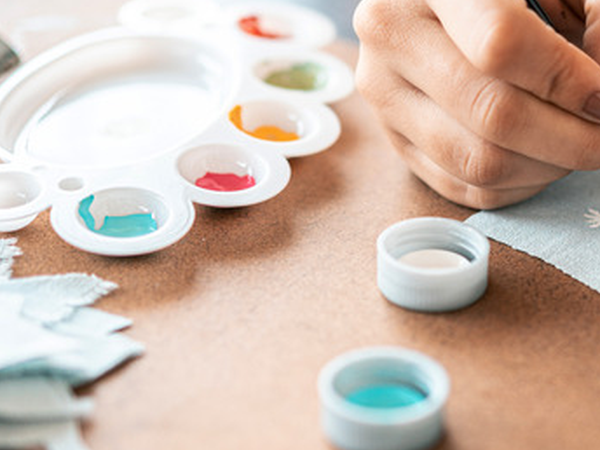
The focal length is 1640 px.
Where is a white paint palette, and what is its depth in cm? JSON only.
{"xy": [157, 121], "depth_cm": 53.4}
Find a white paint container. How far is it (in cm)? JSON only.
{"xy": [431, 264], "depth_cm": 47.2}
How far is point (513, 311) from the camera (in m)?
0.463
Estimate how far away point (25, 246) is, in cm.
47.1
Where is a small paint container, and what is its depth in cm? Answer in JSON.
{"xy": [382, 402], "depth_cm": 42.0}
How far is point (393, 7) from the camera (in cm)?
50.6
